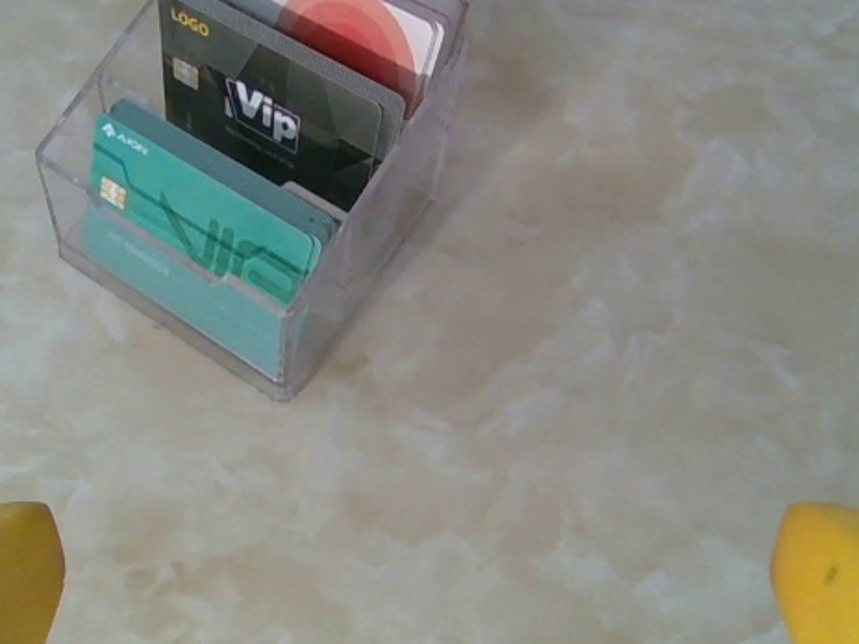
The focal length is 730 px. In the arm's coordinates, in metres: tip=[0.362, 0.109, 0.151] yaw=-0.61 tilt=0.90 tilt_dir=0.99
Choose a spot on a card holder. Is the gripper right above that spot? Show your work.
Card holder: pixel (273, 339)
Spot straight below the gripper: (434, 581)
Offset right in the picture ≈ -0.047 m
Offset up in the picture ≈ 0.067 m
Picture right, in the arm's axes = (cos(yaw), sin(yaw)) = (cos(-0.61), sin(-0.61)) = (0.820, -0.573)
Picture up, in the arm's axes = (-sin(yaw), cos(yaw)) = (0.573, 0.820)
Move = offset right * picture right + offset up * picture up = -0.047 * (0.820, -0.573) + 0.067 * (0.573, 0.820) = (0.000, 0.082) m
Goal = tip + move = (0.362, 0.109) + (0.000, 0.082) = (0.362, 0.191) m
Length of the move = sqrt(0.000^2 + 0.082^2) = 0.082 m
Lined up (within 0.02 m)? 0.082 >= 0.02, so no
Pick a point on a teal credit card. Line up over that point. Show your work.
Teal credit card: pixel (219, 230)
Spot straight below the gripper: (434, 581)
Offset right in the picture ≈ -0.064 m
Offset up in the picture ≈ 0.098 m
Picture right, in the arm's axes = (cos(yaw), sin(yaw)) = (cos(-0.61), sin(-0.61)) = (0.820, -0.573)
Picture up, in the arm's axes = (-sin(yaw), cos(yaw)) = (0.573, 0.820)
Move = offset right * picture right + offset up * picture up = -0.064 * (0.820, -0.573) + 0.098 * (0.573, 0.820) = (0.004, 0.117) m
Goal = tip + move = (0.362, 0.109) + (0.004, 0.117) = (0.366, 0.226) m
Length of the move = sqrt(0.004^2 + 0.117^2) = 0.117 m
Already lined up (within 0.02 m)? 0.117 >= 0.02, so no
